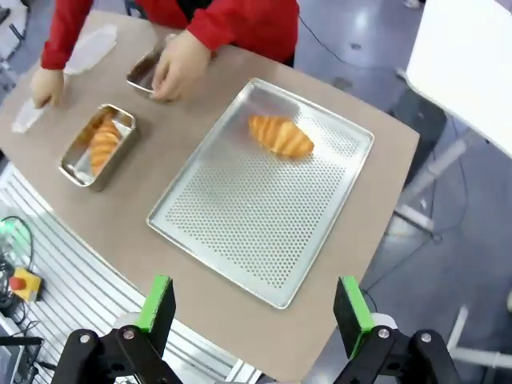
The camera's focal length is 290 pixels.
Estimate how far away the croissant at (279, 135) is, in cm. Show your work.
Physical size ~ 11.5 cm
Opposite edges: (260, 116), (300, 156)
Apparent size = sqrt((300 - 260)**2 + (156 - 116)**2) = 57 px
Depth = focal length * physical size / apparent size = 290 * 11.5 / 57 = 58.5 cm
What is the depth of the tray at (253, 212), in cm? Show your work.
Physical size ~ 31.0 cm
Opposite edges: (198, 147), (332, 225)
Apparent size = sqrt((332 - 198)**2 + (225 - 147)**2) = 155 px
Depth = focal length * physical size / apparent size = 290 * 31.0 / 155 = 58.0 cm
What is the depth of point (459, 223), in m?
1.399
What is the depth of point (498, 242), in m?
1.342
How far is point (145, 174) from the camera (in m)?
0.577
